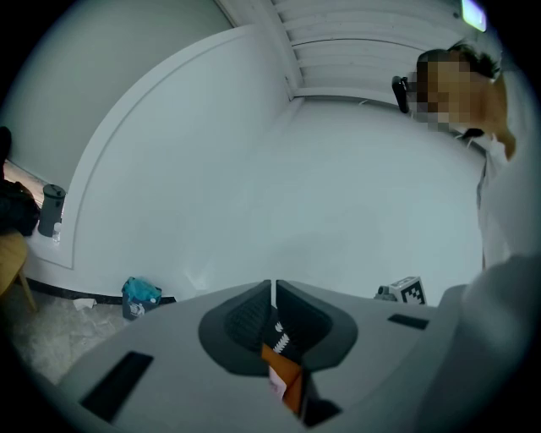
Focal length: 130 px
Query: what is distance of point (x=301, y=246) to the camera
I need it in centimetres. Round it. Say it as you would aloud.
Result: seventy-six centimetres
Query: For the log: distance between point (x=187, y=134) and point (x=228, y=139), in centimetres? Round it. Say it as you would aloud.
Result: thirty-three centimetres
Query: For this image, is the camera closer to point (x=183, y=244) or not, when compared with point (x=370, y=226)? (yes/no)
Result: no
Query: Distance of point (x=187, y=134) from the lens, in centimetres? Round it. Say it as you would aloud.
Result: sixty-three centimetres
